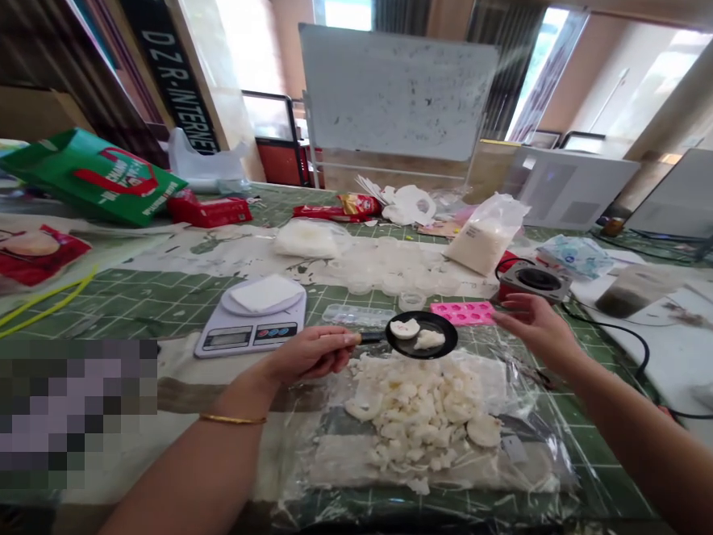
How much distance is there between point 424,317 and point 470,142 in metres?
2.09

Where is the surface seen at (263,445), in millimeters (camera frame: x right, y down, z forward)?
(-98, 258, 294)

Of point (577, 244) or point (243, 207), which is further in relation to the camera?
point (243, 207)

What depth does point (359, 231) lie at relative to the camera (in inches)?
33.35

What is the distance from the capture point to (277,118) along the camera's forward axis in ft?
8.81

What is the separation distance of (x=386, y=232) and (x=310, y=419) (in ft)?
2.22

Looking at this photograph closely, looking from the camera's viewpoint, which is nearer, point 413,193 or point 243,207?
point 243,207

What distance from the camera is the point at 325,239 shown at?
0.70 meters

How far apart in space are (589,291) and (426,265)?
418 millimetres

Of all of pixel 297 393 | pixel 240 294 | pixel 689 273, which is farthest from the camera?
pixel 689 273

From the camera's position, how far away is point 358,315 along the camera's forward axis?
1.549 ft

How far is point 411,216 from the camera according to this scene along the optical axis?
0.90m

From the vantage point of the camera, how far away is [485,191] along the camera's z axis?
7.584 feet

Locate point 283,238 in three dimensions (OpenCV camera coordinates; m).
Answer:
(-0.169, -0.092, 0.673)

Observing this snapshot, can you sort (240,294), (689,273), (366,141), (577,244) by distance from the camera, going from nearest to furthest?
(240,294) < (577,244) < (689,273) < (366,141)

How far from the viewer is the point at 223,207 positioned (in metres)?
0.83

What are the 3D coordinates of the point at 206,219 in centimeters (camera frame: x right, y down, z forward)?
(-41.1, -17.9, 83.8)

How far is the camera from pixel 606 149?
1.97 metres

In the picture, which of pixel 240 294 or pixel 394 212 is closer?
pixel 240 294

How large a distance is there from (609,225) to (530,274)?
835mm

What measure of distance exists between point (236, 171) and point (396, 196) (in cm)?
68.8

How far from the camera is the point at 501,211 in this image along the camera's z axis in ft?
1.70

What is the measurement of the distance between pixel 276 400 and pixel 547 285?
1.713 ft
